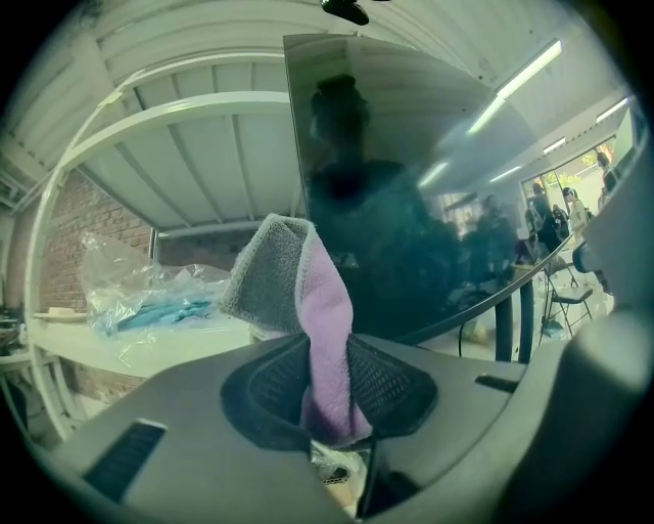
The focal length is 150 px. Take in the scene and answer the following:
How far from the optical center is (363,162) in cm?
14.0

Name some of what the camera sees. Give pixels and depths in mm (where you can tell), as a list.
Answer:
- cloth [312, 318]: 104 mm
- TV screen [409, 205]

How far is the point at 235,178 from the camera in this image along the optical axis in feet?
1.395

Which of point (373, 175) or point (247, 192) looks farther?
point (247, 192)

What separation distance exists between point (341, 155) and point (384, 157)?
4.7cm

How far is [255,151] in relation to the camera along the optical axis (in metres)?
0.345

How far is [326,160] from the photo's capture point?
136 mm

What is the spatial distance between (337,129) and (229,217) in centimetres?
70.0

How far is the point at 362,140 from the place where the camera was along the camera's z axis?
0.138 meters

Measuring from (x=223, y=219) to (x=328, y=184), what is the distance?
71.6 cm

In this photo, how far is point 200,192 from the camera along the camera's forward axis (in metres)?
0.434

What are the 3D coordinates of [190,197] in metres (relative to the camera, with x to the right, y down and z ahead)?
(-0.492, -0.225, 0.433)

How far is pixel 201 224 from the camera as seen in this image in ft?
2.088

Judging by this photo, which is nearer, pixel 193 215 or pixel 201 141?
pixel 201 141

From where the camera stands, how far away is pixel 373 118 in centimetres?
13.8

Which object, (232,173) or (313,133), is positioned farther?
(232,173)

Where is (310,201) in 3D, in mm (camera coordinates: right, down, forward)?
(-15, -54, 139)

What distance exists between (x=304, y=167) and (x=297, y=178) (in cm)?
42.2
